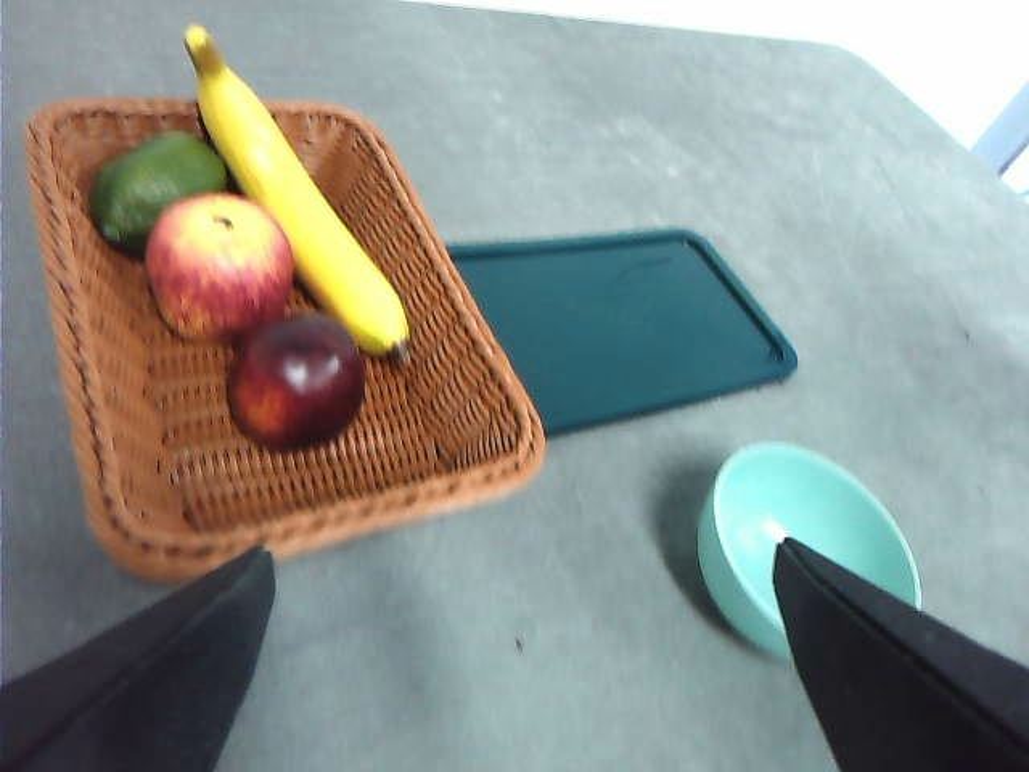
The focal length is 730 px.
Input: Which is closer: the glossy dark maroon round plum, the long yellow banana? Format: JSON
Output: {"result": "glossy dark maroon round plum"}
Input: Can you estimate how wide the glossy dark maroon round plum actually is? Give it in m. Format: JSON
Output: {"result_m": 0.062}
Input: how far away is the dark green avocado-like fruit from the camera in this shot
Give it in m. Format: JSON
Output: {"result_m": 0.383}
